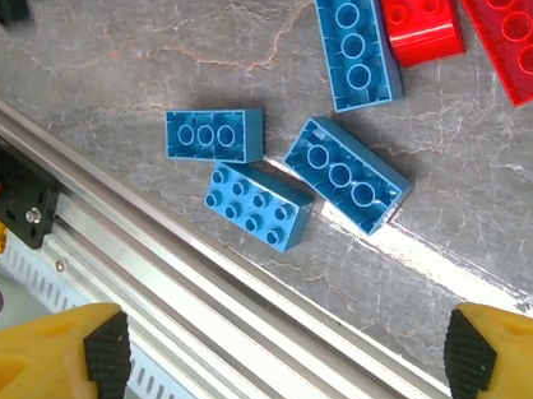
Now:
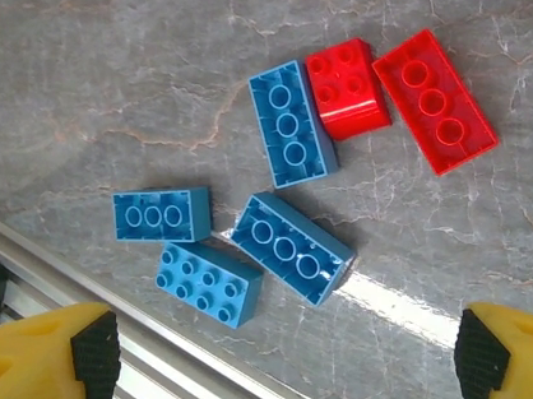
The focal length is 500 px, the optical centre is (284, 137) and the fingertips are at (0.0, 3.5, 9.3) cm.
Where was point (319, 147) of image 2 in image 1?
[386, 70]
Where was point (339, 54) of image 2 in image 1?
out of view
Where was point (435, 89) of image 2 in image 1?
[522, 12]
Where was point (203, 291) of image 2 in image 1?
[252, 213]
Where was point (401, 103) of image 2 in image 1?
[481, 27]
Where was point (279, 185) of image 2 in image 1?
[340, 109]
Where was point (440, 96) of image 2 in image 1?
[526, 20]
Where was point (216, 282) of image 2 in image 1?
[266, 205]
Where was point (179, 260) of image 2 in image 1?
[229, 181]
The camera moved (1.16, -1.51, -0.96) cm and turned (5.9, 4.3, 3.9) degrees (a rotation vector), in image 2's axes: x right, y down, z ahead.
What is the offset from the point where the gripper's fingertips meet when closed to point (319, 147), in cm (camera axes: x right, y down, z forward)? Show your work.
Match in image 1: (386, 70)
Lens distortion: small
With the camera's turn undone = (386, 70) rotated by (-5.9, -4.3, -3.9) degrees = (344, 117)
Parallax in y = 117 - 147 = -30 px
Pixels from centre = 117 - 137 = -20 px
Depth = (focal length * move down - pixels from centre * move ahead) / parallax = (500 * (-1.51) - (-20) * (-0.96)) / (-30) = (-755 - 19.2) / (-30) = -774.2 / (-30) = 25.8 cm
Right of the camera = (x - centre x) * depth / focal length = (319 - 284) * 25.8 / 500 = 1.8 cm
Down from the camera = (y - centre y) * depth / focal length = (147 - 137) * 25.8 / 500 = 0.5 cm
From the fingertips = (right, down, depth) - fingertips = (1.8, 0.5, 25.8) - (0.0, 3.5, 9.3) = (1.8, -3.0, 16.5) cm
Would closing now pinch that exact spot? no
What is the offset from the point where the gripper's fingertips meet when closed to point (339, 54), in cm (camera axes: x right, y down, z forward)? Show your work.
Match in image 1: out of view, so can't triangulate
Estimated depth ~ 25.8 cm
Right of the camera = (x - centre x) * depth / focal length = (339 - 284) * 25.8 / 500 = 2.8 cm
Down from the camera = (y - centre y) * depth / focal length = (54 - 137) * 25.8 / 500 = -4.3 cm
From the fingertips = (right, down, depth) - fingertips = (2.8, -4.3, 25.8) - (0.0, 3.5, 9.3) = (2.8, -7.8, 16.5) cm
Would closing now pinch that exact spot? no
